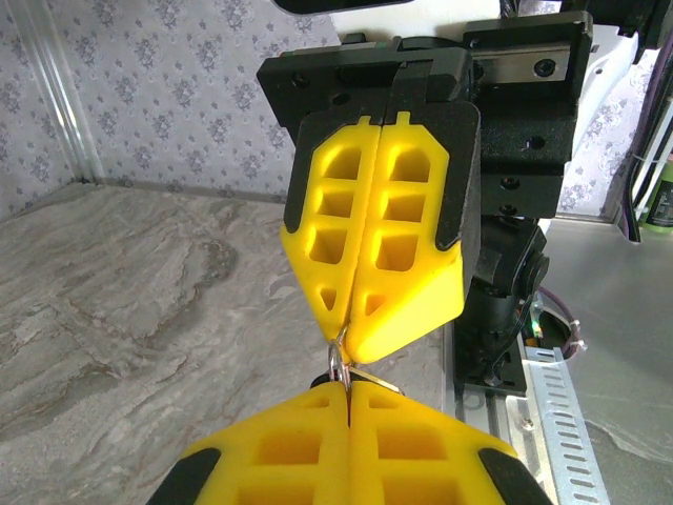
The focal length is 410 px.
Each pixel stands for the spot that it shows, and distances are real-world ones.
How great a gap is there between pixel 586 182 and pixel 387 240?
2.322 ft

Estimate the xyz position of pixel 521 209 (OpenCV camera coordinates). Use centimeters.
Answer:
(6.7, -1.6, 15.4)

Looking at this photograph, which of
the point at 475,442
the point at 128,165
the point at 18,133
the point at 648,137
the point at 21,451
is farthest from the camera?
the point at 128,165

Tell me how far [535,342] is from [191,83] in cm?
68.5

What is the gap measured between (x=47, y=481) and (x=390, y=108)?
40.1 cm

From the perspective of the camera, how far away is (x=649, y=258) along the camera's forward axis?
23.77 inches

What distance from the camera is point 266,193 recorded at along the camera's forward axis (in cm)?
82.3

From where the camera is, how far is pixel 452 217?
0.102 metres

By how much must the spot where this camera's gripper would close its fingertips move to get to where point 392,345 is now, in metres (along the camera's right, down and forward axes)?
(0.013, -0.010, 0.019)

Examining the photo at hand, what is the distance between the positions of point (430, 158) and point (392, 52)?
41mm

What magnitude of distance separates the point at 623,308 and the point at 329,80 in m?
0.536

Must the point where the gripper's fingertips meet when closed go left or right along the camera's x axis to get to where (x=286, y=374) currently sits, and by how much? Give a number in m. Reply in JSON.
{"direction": "left", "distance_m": 0.058}

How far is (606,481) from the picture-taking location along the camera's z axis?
337 mm

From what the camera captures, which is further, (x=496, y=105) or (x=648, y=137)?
(x=648, y=137)

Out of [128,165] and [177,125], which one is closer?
[177,125]

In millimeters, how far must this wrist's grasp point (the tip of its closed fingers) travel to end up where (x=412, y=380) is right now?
347

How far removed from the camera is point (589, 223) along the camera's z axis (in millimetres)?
689

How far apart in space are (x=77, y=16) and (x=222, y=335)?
63.6 centimetres

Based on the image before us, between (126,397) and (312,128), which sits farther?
(126,397)

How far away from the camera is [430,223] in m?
0.104

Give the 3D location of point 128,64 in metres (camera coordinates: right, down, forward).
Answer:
(-0.381, -0.337, 0.731)

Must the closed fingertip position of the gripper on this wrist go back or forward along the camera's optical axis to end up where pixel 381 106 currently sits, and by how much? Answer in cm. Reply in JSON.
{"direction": "forward", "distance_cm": 2.5}

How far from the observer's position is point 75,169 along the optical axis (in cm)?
84.1

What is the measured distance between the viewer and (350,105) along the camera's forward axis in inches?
4.80

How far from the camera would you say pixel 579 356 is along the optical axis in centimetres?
44.8

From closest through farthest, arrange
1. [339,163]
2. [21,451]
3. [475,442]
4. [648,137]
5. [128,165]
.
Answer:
[475,442]
[339,163]
[21,451]
[648,137]
[128,165]

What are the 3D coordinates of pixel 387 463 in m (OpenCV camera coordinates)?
(0.007, 0.032, 0.062)
